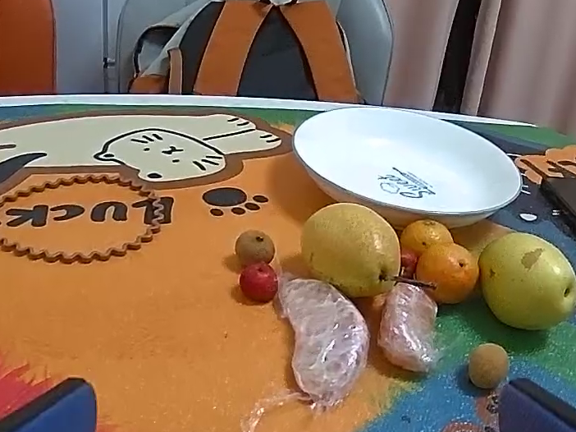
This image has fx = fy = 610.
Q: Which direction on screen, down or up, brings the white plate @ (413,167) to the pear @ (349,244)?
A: down
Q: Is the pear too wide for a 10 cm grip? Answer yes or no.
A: no
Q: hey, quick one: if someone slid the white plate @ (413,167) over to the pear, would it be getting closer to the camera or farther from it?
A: closer
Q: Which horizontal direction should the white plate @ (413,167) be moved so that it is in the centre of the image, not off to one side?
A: left
